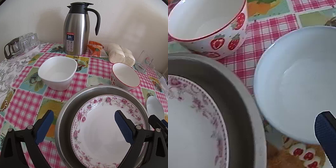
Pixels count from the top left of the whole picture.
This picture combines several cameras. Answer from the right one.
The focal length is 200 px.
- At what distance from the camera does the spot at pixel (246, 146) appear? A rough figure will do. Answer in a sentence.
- The camera sees the spot at pixel (246, 146) at a depth of 0.14m.
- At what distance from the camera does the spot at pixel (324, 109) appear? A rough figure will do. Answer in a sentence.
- The camera sees the spot at pixel (324, 109) at a depth of 0.17m.
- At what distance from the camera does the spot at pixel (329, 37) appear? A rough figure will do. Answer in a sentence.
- The camera sees the spot at pixel (329, 37) at a depth of 0.18m.
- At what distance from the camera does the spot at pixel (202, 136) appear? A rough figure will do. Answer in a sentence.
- The camera sees the spot at pixel (202, 136) at a depth of 0.17m.
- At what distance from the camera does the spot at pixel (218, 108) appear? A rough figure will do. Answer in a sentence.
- The camera sees the spot at pixel (218, 108) at a depth of 0.16m.
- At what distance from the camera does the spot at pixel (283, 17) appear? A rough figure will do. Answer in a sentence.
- The camera sees the spot at pixel (283, 17) at a depth of 0.27m.
